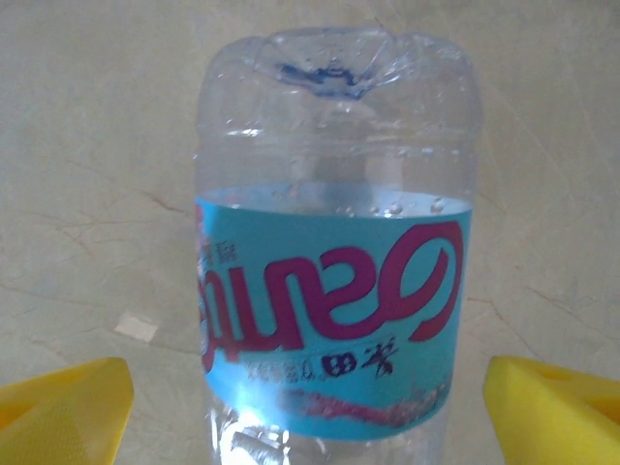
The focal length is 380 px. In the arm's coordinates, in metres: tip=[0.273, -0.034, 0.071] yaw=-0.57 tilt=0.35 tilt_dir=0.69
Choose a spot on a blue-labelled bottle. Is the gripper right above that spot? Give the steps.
Blue-labelled bottle: pixel (333, 291)
Going straight down, the gripper lands at: (307, 377)
Error right in the image ≈ 0.003 m
Error up in the image ≈ 0.027 m
Image right, in the arm's axes = (cos(yaw), sin(yaw)) = (cos(-0.57), sin(-0.57)) = (0.842, -0.540)
Image up, in the arm's axes = (-sin(yaw), cos(yaw)) = (0.540, 0.842)
Move = error right * image right + error up * image up = 0.003 * (0.842, -0.540) + 0.027 * (0.540, 0.842) = (0.017, 0.021) m
Goal = tip + move = (0.273, -0.034) + (0.017, 0.021) = (0.290, -0.013) m
Distance to move = sqrt(0.017^2 + 0.021^2) = 0.027 m
Lined up (within 0.02 m)? 0.027 >= 0.02, so no
